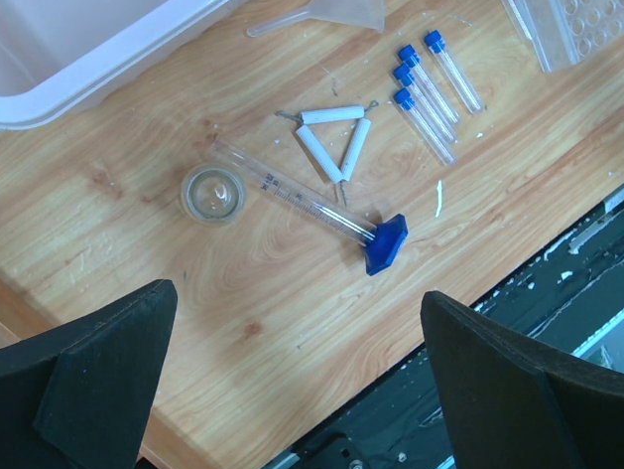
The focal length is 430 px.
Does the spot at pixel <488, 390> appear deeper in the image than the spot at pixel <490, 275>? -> No.
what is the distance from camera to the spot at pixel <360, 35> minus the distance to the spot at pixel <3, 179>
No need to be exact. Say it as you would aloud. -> Six centimetres.
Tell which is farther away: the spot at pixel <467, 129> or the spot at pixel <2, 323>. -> The spot at pixel <467, 129>.
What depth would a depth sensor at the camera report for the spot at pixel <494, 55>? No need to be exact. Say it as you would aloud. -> Forty centimetres.
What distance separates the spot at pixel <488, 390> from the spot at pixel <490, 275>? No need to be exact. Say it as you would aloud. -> Thirty-six centimetres.
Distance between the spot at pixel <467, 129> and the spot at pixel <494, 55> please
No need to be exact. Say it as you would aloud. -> Seven centimetres.
